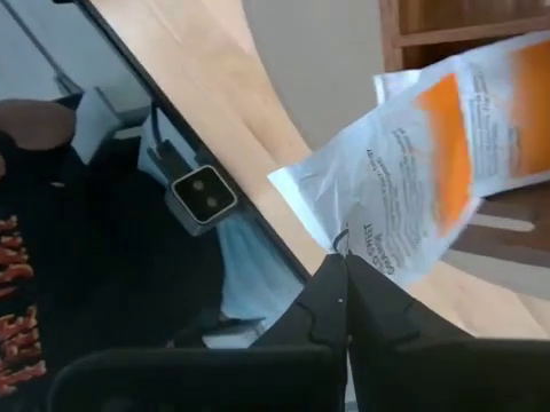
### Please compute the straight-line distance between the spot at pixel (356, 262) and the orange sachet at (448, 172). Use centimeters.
5.7 cm

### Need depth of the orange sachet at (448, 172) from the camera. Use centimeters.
12.7 cm

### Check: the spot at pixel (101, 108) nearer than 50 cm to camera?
No

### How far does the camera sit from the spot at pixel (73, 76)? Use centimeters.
218.2 cm

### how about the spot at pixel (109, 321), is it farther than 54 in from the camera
No

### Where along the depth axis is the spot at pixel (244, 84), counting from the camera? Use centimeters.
27.3 cm

